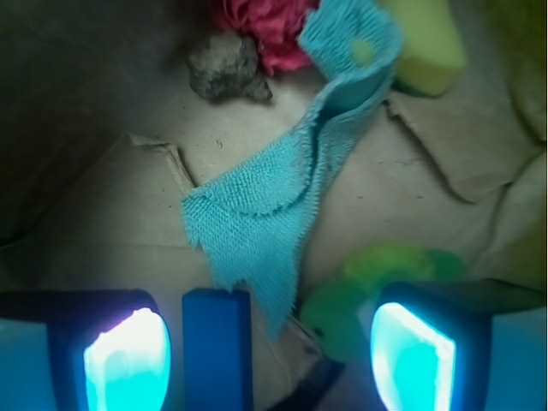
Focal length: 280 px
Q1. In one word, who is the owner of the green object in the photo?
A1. Unknown

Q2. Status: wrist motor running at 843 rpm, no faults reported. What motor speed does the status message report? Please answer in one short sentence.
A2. The reported motor speed is 843 rpm.

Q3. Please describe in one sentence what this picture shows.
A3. The picture shows a crumpled teal cloth on a brownish, paper-like surface, with a crumpled red item, a grey lump, a yellow block-like item, a green object and a blue block around it, and gripper fingers at the lower edge.

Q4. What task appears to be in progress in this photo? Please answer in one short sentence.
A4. A gripper appears to be reaching in to pick up one of several assorted items.

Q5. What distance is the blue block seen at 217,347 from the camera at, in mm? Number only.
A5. 155

